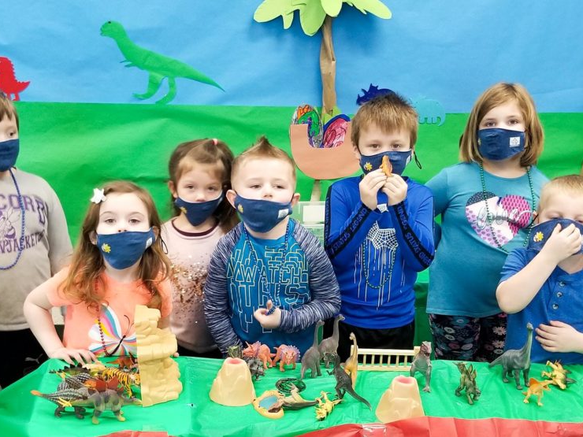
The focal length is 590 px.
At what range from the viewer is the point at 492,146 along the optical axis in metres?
2.39

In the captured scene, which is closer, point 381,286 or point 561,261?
point 561,261

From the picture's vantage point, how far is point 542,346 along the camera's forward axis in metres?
1.92

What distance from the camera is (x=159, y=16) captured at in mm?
3339

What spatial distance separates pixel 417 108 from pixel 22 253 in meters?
2.28

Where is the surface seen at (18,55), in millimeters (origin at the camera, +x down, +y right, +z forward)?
(-902, -1510, 3301)

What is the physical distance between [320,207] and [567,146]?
1.56 metres

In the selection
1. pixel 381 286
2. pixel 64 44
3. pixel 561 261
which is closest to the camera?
pixel 561 261

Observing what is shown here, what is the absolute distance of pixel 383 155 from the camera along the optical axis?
2.09m

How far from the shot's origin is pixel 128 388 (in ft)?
5.48

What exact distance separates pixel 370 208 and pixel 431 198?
1.07 feet

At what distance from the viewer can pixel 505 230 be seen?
2461mm

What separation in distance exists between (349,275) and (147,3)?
6.68 ft

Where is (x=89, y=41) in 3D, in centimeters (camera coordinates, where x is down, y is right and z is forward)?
(-99, -113, 334)

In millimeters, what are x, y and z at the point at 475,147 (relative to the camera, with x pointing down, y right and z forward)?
(-298, 773, 2491)

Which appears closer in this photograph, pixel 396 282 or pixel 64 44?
pixel 396 282

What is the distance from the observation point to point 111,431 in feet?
4.90

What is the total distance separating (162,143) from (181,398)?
210 cm

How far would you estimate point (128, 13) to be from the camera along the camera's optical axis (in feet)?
10.9

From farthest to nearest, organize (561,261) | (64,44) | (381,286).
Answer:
1. (64,44)
2. (381,286)
3. (561,261)

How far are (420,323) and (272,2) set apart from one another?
6.50 ft

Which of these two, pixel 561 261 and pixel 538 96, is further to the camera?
pixel 538 96

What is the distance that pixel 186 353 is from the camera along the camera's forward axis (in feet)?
7.86
